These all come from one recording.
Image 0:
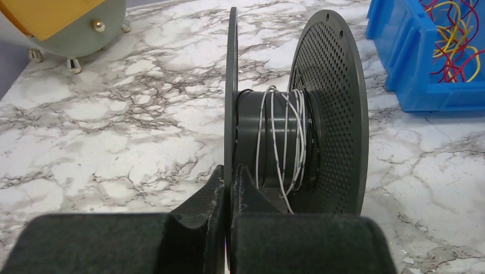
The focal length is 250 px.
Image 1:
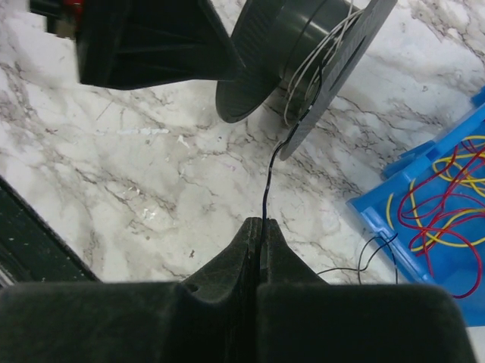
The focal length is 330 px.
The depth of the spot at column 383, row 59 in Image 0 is 397 mm.
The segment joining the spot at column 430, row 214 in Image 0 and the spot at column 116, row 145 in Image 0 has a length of 408 mm.
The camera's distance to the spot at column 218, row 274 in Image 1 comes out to 84 mm.
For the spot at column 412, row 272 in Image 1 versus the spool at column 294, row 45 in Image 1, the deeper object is the spot at column 412, row 272 in Image 1.
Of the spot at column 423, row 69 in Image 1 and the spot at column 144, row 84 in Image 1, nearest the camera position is the spot at column 144, row 84 in Image 1.
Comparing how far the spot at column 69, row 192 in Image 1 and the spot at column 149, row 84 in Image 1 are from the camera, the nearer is the spot at column 149, row 84 in Image 1.
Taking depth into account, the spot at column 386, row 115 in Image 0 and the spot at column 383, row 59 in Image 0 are 115 mm apart.
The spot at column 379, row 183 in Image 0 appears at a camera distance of 285 mm.
